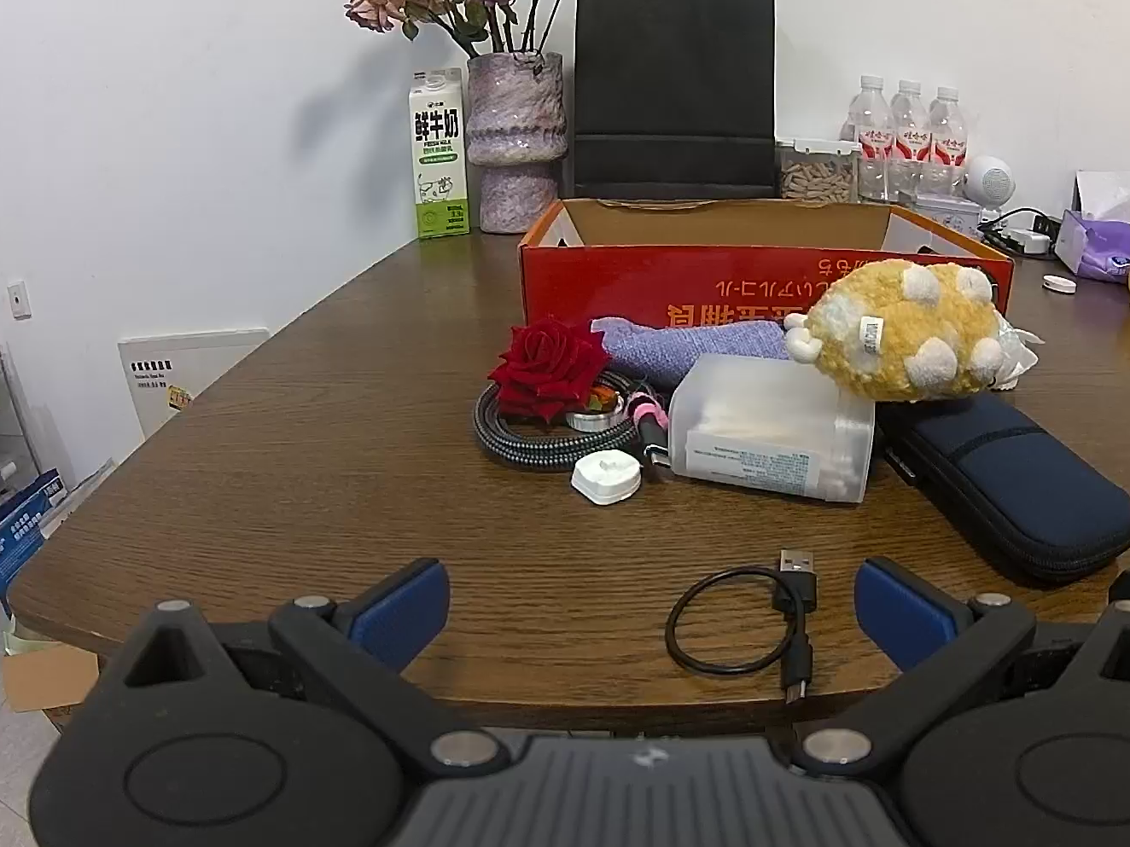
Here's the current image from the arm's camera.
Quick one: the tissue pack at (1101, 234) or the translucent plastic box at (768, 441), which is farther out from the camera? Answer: The tissue pack.
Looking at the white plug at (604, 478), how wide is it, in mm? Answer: 31 mm.
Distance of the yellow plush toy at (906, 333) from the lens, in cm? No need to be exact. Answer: 22 cm.
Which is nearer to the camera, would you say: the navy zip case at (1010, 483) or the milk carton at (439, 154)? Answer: The navy zip case.
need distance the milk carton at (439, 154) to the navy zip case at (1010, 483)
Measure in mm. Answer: 784 mm.
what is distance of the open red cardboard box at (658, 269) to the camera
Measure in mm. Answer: 376 mm.
